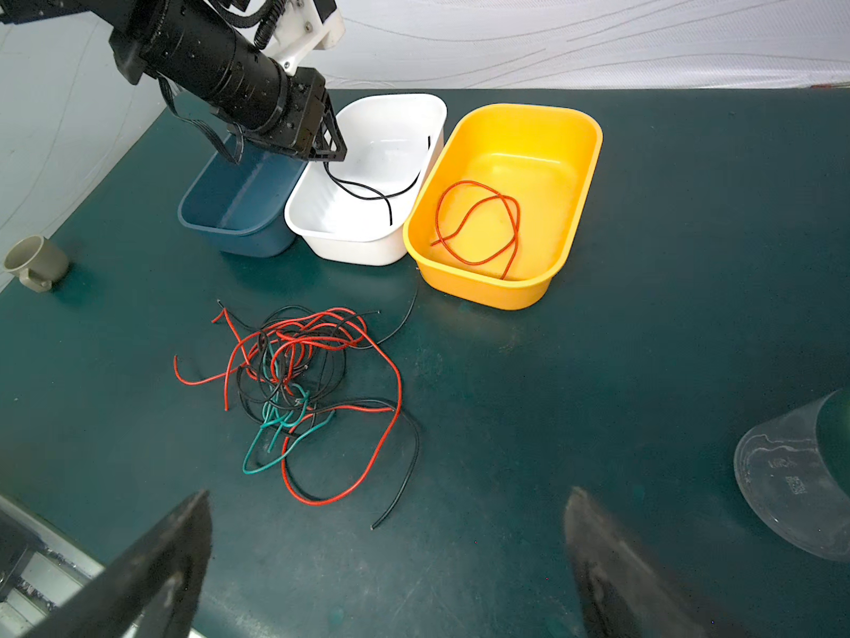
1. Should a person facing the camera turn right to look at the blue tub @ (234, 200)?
yes
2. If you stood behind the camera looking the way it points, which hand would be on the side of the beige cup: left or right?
left
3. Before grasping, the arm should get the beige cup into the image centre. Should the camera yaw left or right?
left
